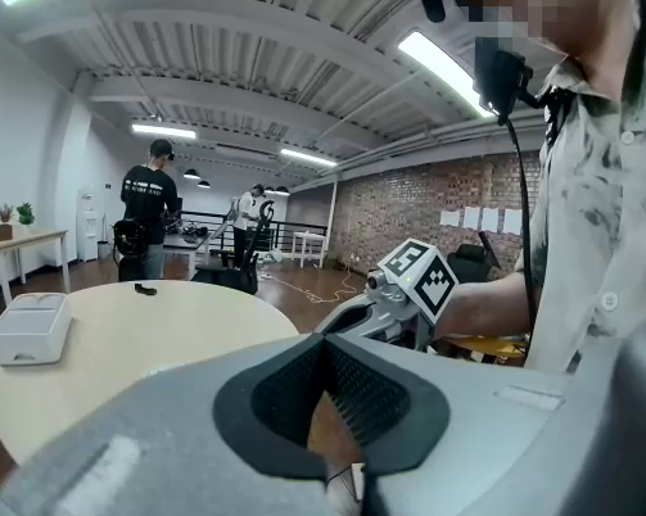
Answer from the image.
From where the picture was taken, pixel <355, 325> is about 21.9cm away.
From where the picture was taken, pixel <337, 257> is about 527.9cm away.
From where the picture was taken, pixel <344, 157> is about 473.2cm away.
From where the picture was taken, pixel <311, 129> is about 268.6cm away.
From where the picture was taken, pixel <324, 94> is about 216.8cm away.
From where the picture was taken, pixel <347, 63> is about 125.1cm away.
